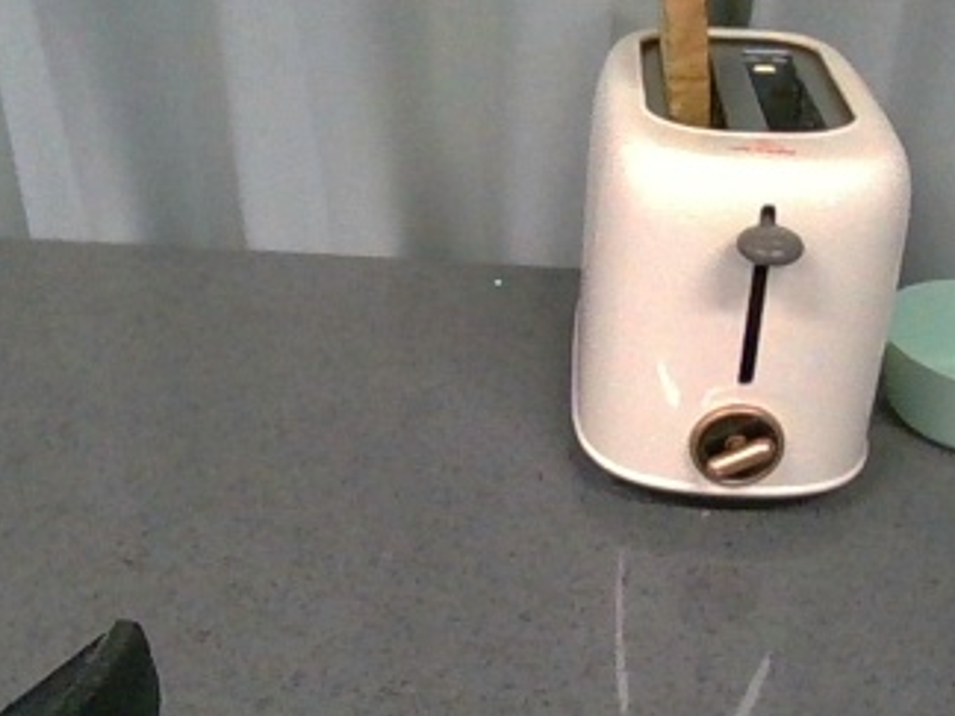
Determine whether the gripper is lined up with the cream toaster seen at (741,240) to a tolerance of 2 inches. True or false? false
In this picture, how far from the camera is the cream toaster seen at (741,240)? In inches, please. 17.3 inches
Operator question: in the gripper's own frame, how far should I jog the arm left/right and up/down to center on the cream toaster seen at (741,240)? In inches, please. right 3.1 inches / down 3.6 inches
